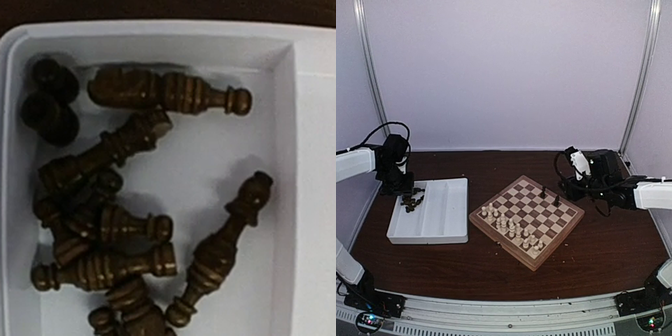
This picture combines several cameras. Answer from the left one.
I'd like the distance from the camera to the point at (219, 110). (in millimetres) 183 mm
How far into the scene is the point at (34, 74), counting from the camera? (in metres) 0.160 m
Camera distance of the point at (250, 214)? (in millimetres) 168 mm
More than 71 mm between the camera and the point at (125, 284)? Yes
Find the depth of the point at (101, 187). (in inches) 6.7 in
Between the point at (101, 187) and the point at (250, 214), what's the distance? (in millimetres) 58 mm
